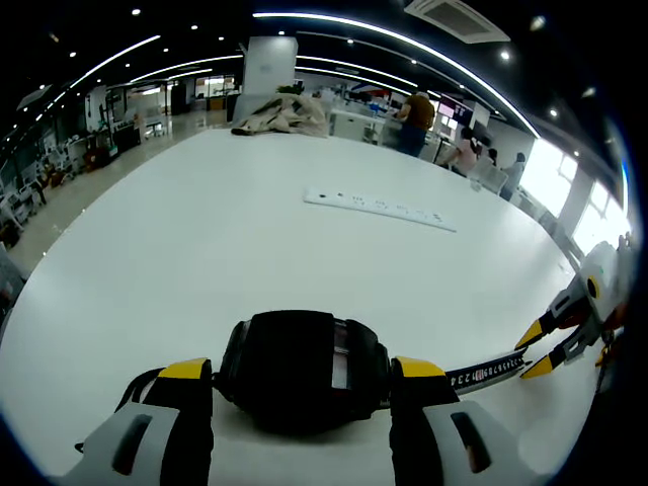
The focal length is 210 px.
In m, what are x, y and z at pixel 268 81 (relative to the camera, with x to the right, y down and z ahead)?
(-1.054, -4.372, 3.975)

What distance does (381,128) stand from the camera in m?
2.746

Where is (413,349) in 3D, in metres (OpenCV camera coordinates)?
(0.094, 0.085, 0.167)

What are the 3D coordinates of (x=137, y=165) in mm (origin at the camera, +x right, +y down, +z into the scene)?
(-2595, -1358, 2205)

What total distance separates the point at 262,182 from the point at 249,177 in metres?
0.036

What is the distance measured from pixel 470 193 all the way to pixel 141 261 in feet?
3.085

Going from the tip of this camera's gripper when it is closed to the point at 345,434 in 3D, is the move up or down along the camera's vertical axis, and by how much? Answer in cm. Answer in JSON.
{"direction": "down", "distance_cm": 6.6}

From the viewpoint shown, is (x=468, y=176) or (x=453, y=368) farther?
(x=468, y=176)

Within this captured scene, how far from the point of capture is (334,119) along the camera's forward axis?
2.603m

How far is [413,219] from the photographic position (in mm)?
348

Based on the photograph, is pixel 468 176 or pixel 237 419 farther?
pixel 468 176

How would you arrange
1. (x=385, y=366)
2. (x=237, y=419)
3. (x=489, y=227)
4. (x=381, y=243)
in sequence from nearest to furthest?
(x=385, y=366)
(x=237, y=419)
(x=381, y=243)
(x=489, y=227)

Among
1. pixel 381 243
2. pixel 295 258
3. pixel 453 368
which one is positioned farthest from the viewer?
pixel 381 243

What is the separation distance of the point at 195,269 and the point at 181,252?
1.41 inches

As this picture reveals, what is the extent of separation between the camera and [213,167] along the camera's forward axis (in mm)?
398

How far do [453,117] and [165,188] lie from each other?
4007mm

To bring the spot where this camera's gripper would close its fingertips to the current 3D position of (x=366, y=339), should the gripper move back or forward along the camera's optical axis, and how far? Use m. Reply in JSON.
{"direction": "back", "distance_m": 0.033}

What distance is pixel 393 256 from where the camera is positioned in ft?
0.853

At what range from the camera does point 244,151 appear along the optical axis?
0.497m

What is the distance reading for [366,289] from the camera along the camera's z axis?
0.214 metres

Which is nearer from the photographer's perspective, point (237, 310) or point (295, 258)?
point (237, 310)

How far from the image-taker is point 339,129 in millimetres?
2676

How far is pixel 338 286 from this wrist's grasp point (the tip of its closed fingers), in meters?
0.104

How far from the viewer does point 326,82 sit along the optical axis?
173.85 inches

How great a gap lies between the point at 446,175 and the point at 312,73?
19.365ft

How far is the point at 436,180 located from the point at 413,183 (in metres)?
0.190

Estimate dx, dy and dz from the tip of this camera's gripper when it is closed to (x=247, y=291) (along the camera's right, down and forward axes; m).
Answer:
(-0.062, -0.026, 0.076)
